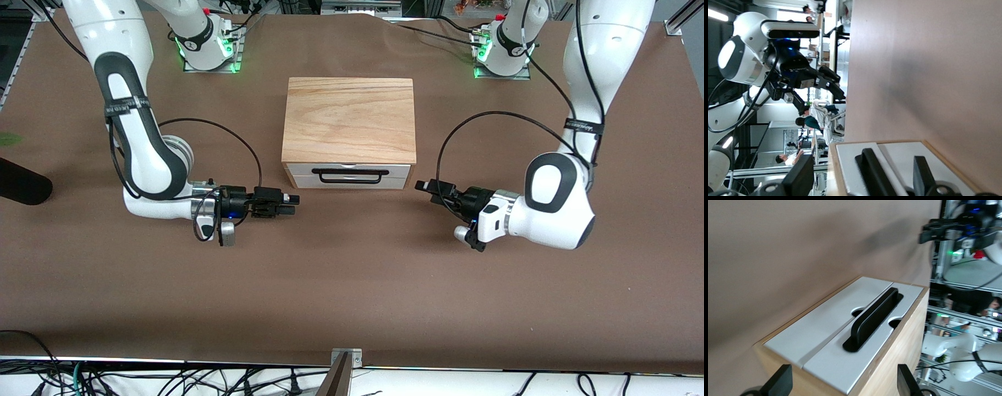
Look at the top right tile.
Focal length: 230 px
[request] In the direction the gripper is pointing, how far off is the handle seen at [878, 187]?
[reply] 11.3 centimeters.
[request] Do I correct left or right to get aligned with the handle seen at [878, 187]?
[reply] Right.
